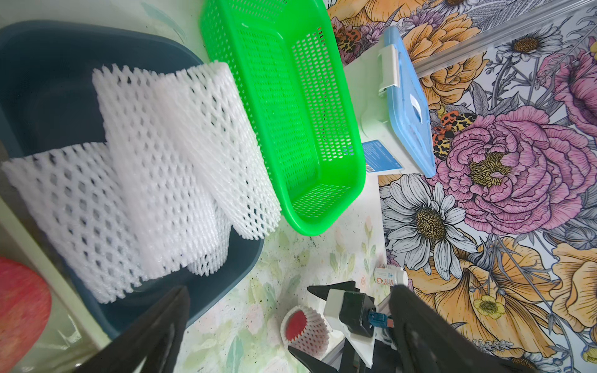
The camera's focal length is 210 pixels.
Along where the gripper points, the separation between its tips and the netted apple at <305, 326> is 12.4 cm.
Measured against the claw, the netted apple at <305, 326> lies right.
